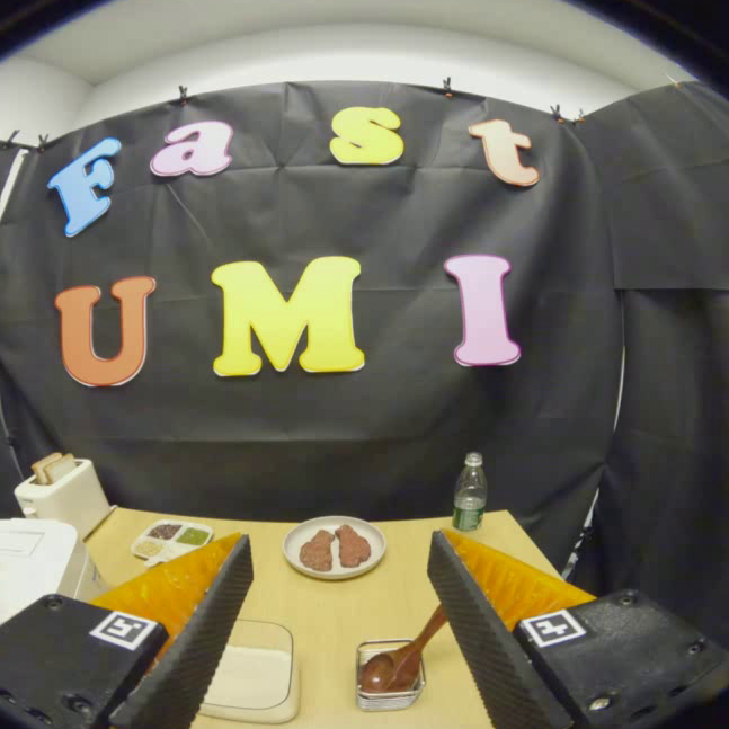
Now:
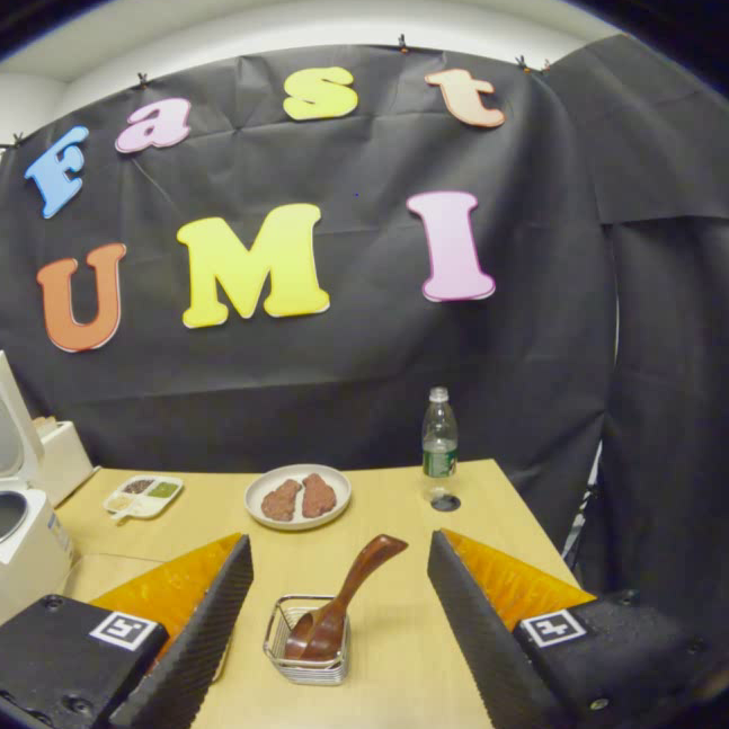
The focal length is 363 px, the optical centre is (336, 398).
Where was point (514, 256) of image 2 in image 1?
[537, 320]
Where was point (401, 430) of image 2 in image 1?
[426, 487]
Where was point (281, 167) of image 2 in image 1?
[323, 214]
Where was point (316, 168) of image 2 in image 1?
[358, 219]
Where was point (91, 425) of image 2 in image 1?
[108, 464]
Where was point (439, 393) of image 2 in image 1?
[474, 458]
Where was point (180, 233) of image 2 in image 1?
[215, 274]
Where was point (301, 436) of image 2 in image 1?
[328, 489]
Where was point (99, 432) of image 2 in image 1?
[116, 471]
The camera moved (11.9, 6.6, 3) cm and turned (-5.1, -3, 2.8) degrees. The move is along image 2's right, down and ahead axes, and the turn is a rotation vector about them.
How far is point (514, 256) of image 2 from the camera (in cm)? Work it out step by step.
In image 1: (537, 320)
Lens distortion: too large to triangulate
Estimated depth ≈ 73.8 cm
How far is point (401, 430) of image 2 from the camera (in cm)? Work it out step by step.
In image 1: (426, 487)
Lens distortion: too large to triangulate
Estimated depth ≈ 86.0 cm
